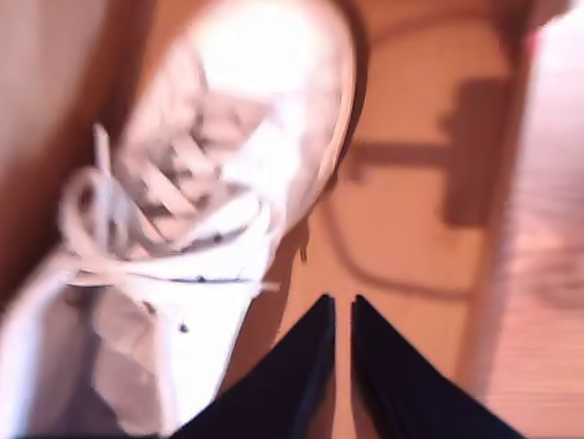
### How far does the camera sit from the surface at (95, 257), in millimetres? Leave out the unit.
244

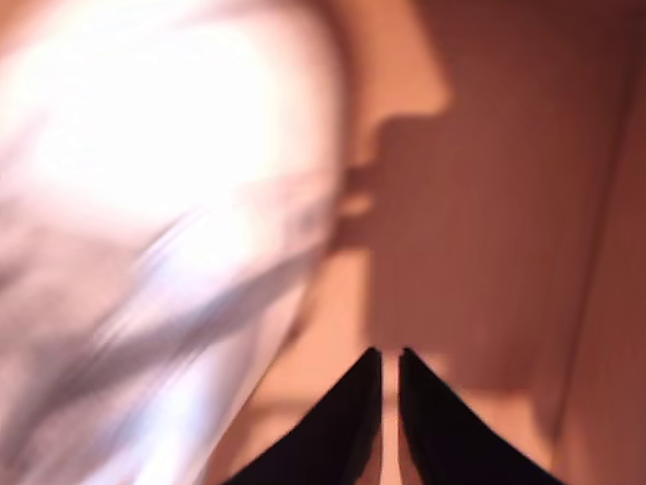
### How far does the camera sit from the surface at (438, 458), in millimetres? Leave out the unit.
88

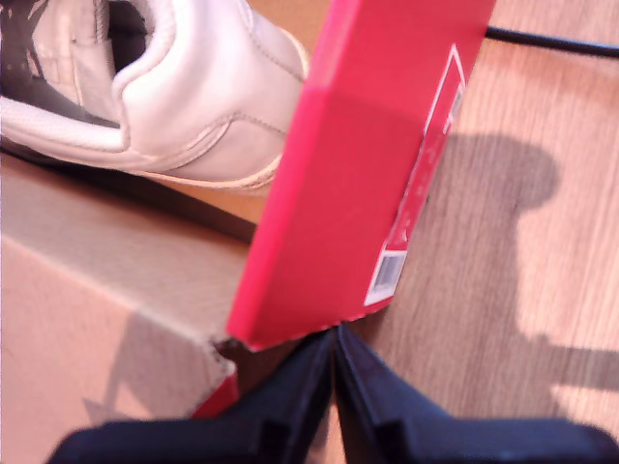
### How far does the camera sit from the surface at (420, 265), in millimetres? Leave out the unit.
185

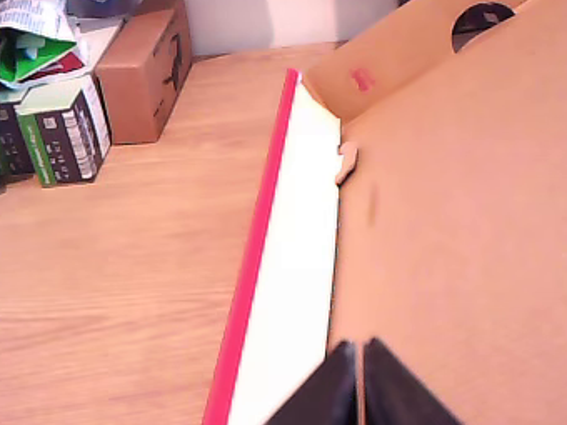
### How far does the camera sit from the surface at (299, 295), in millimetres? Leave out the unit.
307

